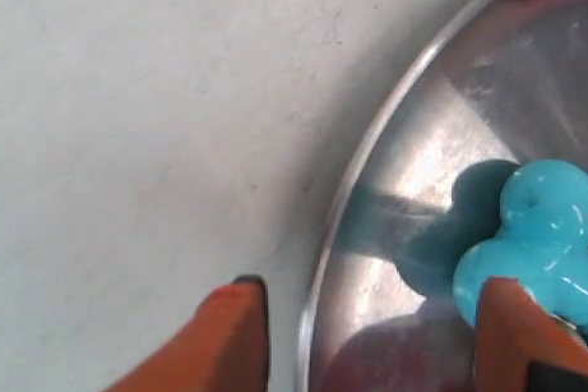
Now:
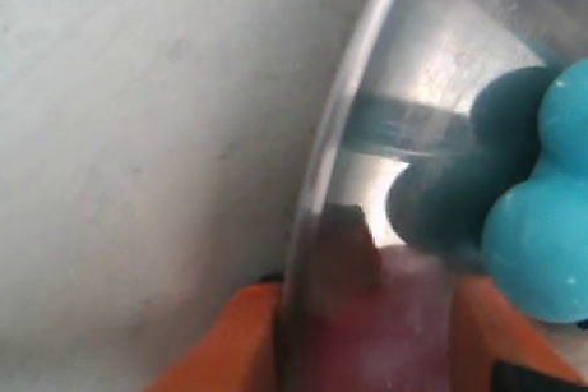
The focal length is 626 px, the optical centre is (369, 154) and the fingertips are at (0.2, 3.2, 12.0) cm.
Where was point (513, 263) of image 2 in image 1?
[470, 295]
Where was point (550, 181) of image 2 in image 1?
[501, 239]
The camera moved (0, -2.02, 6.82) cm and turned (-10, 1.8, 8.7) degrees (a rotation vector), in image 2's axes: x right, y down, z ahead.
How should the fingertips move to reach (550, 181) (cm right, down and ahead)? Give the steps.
Match in image 1: (501, 239)
Lens distortion: small
Corrected for the turn = (501, 239) rotated by (10, -1.8, -8.7) degrees = (483, 110)
Shift in y = 110 - 181 = -71 px
Pixels from centre = 110 - 154 = -44 px
Depth = (focal length * move down - pixels from centre * move ahead) / shift = (626 * (-2.02) - (-44) * 6.82) / (-71) = (-1264.52 - (-300.08)) / (-71) = -964.44 / (-71) = 13.6 cm
Right of the camera = (x - centre x) * depth / focal length = (550 - 369) * 13.6 / 626 = 3.9 cm
Down from the camera = (y - centre y) * depth / focal length = (181 - 154) * 13.6 / 626 = 0.6 cm
From the fingertips = (right, down, depth) - fingertips = (3.9, 0.6, 13.6) - (0.2, 3.2, 12.0) = (3.7, -2.6, 1.6) cm
Is that point where the fingertips would close? no
